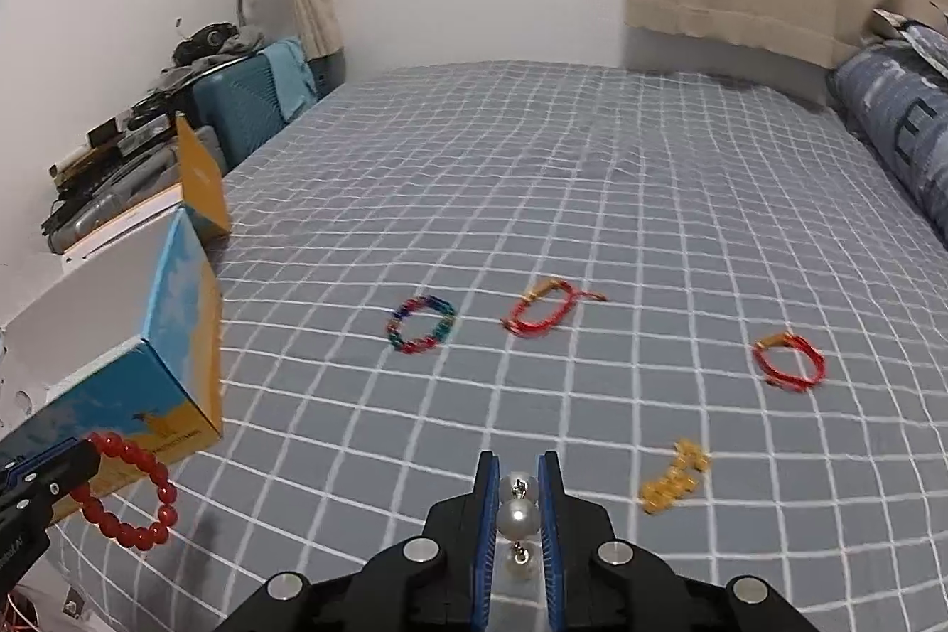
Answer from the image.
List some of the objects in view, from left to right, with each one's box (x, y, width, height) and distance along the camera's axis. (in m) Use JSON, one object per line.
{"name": "light blue towel", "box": [259, 38, 59, 85], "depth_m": 0.926}
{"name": "multicolored bead bracelet", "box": [386, 295, 70, 59], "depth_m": 0.368}
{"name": "red string bracelet", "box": [502, 278, 106, 59], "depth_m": 0.371}
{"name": "yellow bracelet", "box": [639, 439, 71, 75], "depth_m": 0.259}
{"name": "red string bracelet", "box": [753, 331, 73, 61], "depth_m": 0.318}

